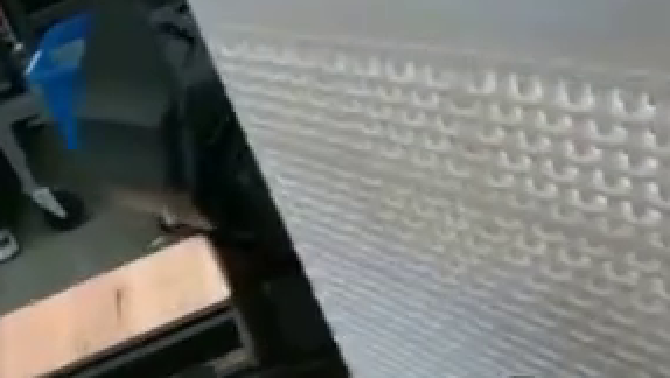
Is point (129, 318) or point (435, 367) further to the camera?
point (129, 318)

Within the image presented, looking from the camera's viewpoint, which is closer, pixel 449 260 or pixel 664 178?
pixel 664 178

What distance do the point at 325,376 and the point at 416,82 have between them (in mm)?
250

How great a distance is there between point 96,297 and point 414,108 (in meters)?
0.382

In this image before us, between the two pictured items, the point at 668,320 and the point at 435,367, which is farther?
the point at 435,367

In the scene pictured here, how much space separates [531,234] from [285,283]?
229 mm

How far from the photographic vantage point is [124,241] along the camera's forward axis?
2.039 m

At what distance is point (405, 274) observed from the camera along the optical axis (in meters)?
0.157

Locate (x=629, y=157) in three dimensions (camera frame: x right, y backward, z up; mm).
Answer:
(38, -101, 4)

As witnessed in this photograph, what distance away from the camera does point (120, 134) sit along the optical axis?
270mm

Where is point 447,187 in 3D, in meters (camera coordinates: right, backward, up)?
(0.019, -0.132, 0.000)

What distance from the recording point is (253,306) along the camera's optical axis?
334 mm

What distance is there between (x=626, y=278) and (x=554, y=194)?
0.016 m

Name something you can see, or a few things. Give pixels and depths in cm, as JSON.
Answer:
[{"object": "white bin", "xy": [643, 201], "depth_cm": 10.3}]

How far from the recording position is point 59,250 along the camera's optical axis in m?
2.083

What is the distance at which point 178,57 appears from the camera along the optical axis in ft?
0.919

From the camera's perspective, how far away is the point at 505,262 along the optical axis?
13.0 cm

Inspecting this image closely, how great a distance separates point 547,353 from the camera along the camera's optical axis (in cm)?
13.5
